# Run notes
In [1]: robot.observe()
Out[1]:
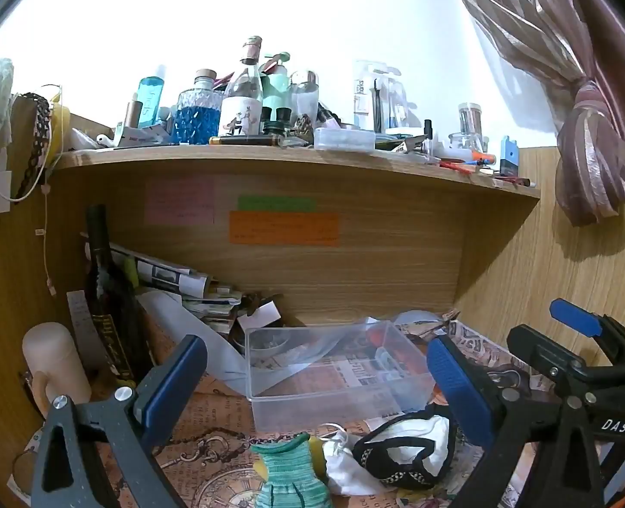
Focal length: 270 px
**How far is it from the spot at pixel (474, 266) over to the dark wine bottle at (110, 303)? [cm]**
67.1

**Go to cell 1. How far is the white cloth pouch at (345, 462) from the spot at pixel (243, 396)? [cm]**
19.3

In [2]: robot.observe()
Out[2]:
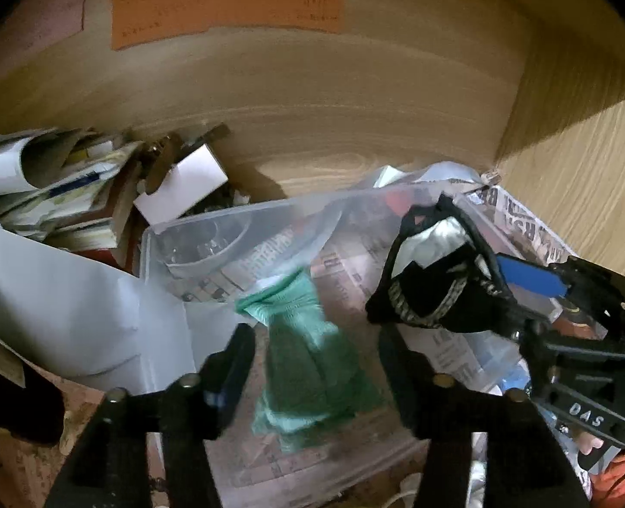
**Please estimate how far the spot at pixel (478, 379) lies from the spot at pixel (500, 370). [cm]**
2.9

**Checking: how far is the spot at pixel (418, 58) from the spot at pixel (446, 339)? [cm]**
29.1

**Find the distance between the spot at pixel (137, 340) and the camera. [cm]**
15.9

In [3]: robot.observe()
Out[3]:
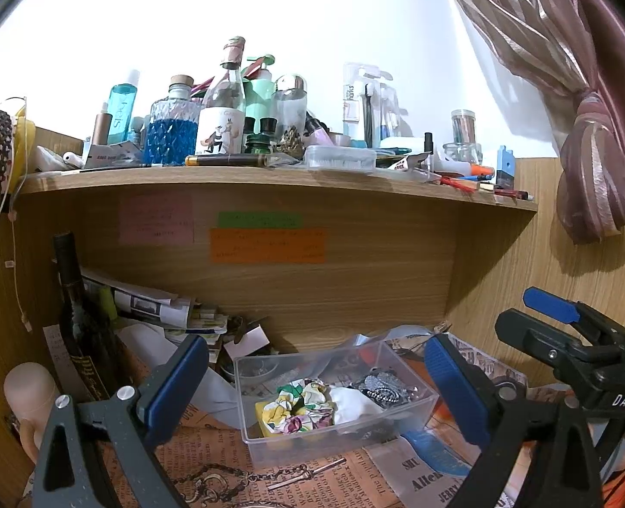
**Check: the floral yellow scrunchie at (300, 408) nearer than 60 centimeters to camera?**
Yes

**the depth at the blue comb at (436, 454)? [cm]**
25.5

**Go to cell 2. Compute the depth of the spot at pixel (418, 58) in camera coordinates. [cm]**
21.8

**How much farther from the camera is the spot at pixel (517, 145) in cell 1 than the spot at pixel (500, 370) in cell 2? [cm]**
23.3

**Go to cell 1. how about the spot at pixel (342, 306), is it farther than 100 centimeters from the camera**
No

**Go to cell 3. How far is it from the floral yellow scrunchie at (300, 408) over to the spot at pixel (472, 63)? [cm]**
81.9

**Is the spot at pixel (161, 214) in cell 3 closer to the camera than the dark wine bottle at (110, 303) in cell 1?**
No

